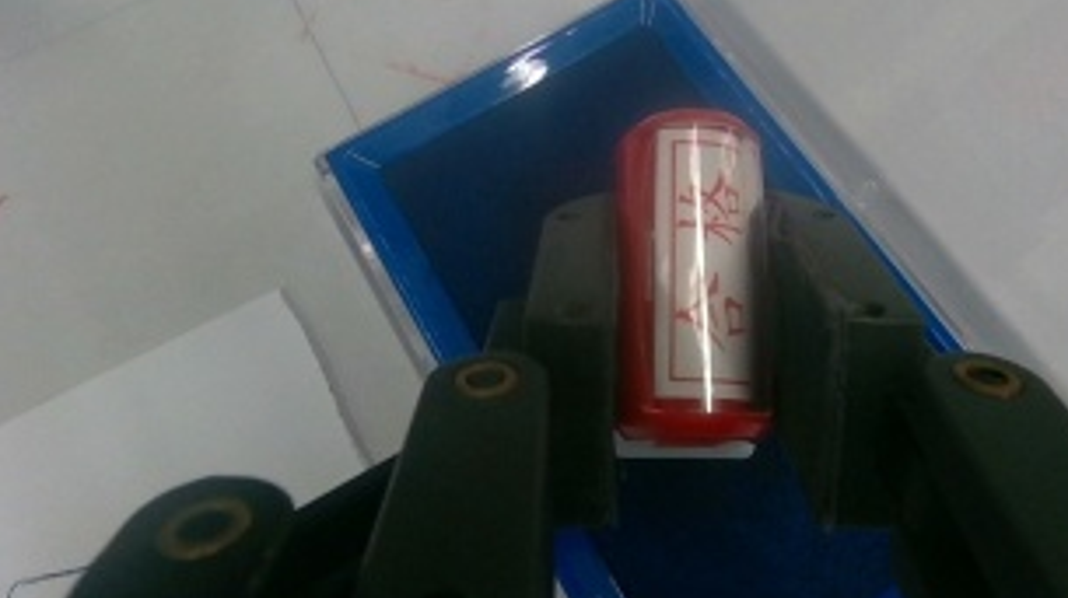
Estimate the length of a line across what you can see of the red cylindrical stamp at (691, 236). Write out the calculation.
Physical size ≈ 4.2 cm
Edges: (689, 109), (695, 442)
Size in pixels = √((695 − 689)² + (442 − 109)²) = 333 px
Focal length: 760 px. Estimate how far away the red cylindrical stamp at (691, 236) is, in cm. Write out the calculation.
Distance = focal length × physical size / size in pixels = 760 × 4.2 / 333 = 9.6 cm
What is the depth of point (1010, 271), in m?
0.16
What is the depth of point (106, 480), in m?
0.15
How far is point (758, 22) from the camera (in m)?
0.19
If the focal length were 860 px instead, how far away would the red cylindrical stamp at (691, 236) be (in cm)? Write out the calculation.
Distance = focal length × physical size / size in pixels = 860 × 4.2 / 333 = 10.8 cm
